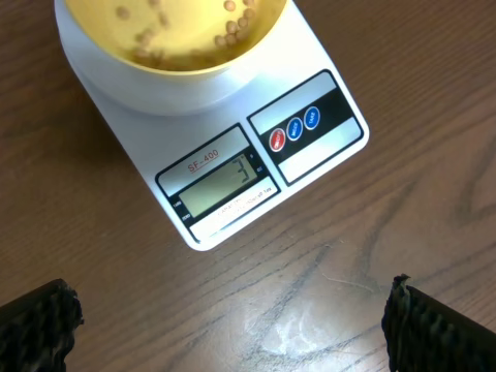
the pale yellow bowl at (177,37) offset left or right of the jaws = 3cm left
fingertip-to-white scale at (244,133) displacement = 1cm right, 0cm up, 15cm forward
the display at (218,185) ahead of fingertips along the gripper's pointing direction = 13cm
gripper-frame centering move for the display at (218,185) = 1cm left, 3cm down
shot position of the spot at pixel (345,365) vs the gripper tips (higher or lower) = lower
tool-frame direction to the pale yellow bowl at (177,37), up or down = up
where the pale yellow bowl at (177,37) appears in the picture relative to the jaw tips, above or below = above
